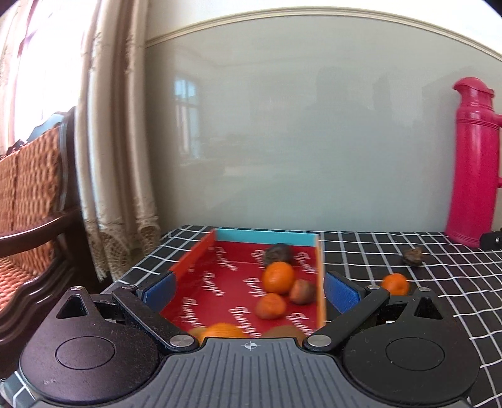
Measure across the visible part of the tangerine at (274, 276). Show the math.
Real size ≈ 4.2 cm
Opposite edges: (262, 274), (294, 280)
Size in pixels = √((294 - 262)² + (280 - 274)²) = 33 px
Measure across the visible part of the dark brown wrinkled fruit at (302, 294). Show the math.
Real size ≈ 3.1 cm
Opposite edges: (299, 304), (307, 280)
Size in pixels = √((307 - 299)² + (304 - 280)²) = 25 px
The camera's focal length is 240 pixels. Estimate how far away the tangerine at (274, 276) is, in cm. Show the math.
Depth = focal length × real size / size in pixels = 240 × 4.2 / 33 = 30.5 cm
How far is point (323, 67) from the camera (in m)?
0.446
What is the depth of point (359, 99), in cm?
45.0
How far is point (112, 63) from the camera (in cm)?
42.6
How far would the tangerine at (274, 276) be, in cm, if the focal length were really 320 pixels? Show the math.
Depth = focal length × real size / size in pixels = 320 × 4.2 / 33 = 40.7 cm
